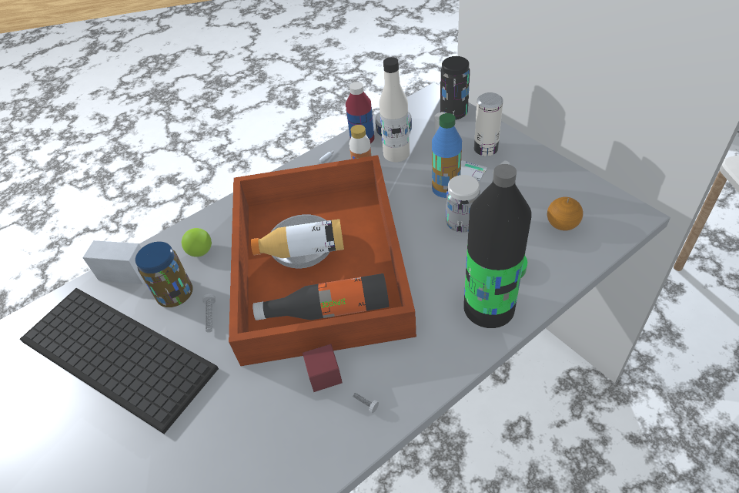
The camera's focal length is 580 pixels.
- Guess how far point (5, 160) is from the lens.
- 269.1 centimetres
- Not the pixel distance, the real one: how far is point (5, 160) from the bottle at (329, 300)?
- 241.5 centimetres
- Is the distance from the camera to the bolt at (208, 310) smaller than the distance from the camera to point (374, 129)? Write 1 for yes and 0 for no.
- 1
- Quick one: depth of the jar at (460, 201)?
- 106.5 centimetres
- Find the depth of point (76, 169).
- 260.2 centimetres
- Which one is more in the foreground, point (294, 148) or point (352, 189)?
- point (352, 189)
- How far do you reckon point (374, 129) is from the bolt at (208, 310)?
- 60.1 centimetres
- For the log: distance between the jar at (460, 201) and point (352, 189)?
- 26.7 centimetres
